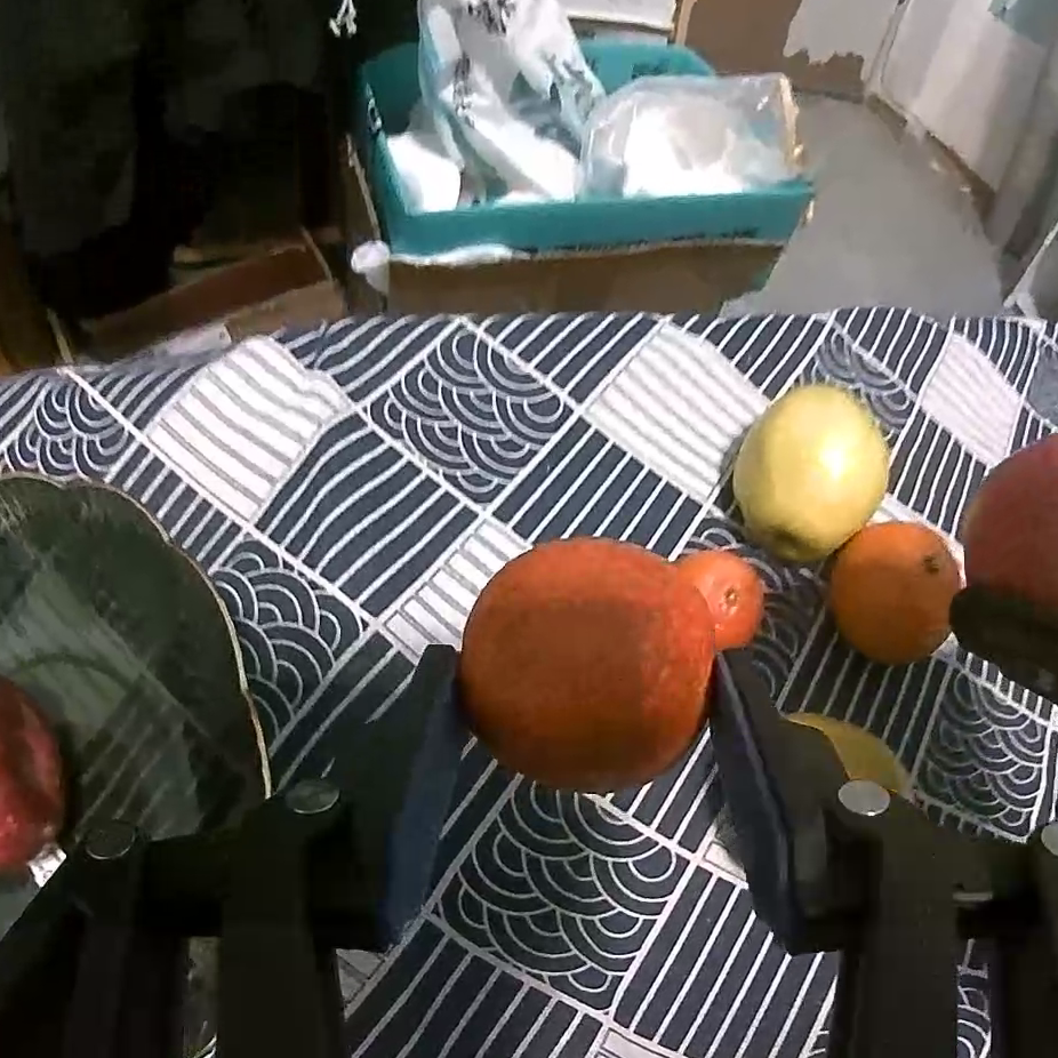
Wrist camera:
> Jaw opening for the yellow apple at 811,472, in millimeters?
approximately 79 millimeters
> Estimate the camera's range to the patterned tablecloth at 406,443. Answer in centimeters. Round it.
approximately 30 centimeters
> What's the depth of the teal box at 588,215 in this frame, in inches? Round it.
approximately 19 inches
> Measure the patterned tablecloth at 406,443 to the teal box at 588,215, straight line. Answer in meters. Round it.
approximately 0.26 meters
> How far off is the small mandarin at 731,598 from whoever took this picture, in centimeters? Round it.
approximately 25 centimeters
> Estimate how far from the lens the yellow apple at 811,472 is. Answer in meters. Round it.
approximately 0.29 meters
